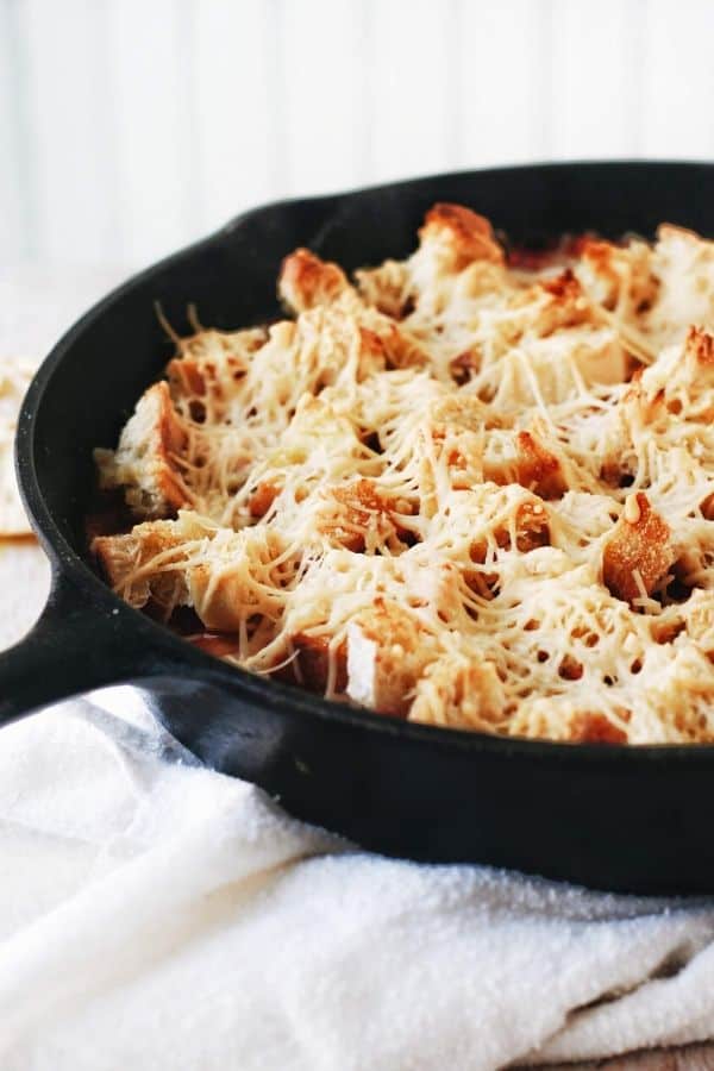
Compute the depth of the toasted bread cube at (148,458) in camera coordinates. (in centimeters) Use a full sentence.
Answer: In camera coordinates, the toasted bread cube at (148,458) has a depth of 56.9 cm.
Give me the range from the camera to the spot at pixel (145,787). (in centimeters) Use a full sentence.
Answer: In camera coordinates, the spot at pixel (145,787) has a depth of 51.7 cm.
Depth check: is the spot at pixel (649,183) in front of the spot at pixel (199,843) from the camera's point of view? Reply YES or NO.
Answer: NO
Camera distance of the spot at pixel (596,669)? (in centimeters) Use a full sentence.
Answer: The distance from the camera to the spot at pixel (596,669) is 48.7 cm.
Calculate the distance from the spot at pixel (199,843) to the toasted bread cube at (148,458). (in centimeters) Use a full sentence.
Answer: The vector from the spot at pixel (199,843) to the toasted bread cube at (148,458) has a length of 11.7 cm.
